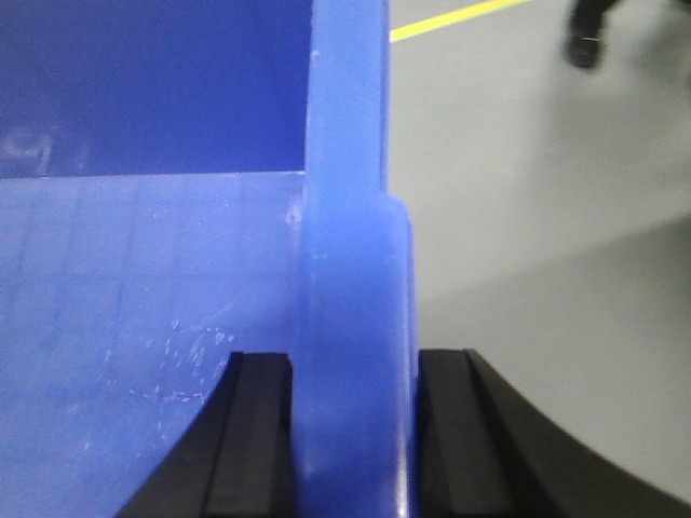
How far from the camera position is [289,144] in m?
0.291

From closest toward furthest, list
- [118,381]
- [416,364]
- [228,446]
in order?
[228,446] → [416,364] → [118,381]

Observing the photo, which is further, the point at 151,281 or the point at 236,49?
the point at 151,281

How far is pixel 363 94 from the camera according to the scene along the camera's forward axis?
105mm

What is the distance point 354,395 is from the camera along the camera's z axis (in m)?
0.101

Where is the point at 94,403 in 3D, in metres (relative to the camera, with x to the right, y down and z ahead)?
(-0.124, 0.082, 0.269)

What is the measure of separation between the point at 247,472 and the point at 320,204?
48 millimetres

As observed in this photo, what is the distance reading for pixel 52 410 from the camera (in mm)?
270

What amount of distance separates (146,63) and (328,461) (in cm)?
20.7

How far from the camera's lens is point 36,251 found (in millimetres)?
306

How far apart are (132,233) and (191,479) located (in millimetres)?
245

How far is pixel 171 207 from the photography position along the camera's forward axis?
0.990 ft

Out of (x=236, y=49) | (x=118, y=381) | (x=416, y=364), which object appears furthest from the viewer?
(x=118, y=381)

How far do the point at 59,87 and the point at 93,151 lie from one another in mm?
48

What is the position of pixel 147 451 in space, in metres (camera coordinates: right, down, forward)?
(-0.093, 0.102, 0.258)

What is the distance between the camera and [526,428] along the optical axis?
82 millimetres

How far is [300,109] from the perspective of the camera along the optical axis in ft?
0.858

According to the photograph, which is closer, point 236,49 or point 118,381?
point 236,49

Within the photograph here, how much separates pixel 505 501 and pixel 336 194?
0.186 ft

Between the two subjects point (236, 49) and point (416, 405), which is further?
point (236, 49)

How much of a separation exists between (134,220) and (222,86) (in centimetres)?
10.1

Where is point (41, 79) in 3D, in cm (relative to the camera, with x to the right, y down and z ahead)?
(-14.2, -7.7, 25.5)

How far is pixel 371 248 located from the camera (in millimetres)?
113
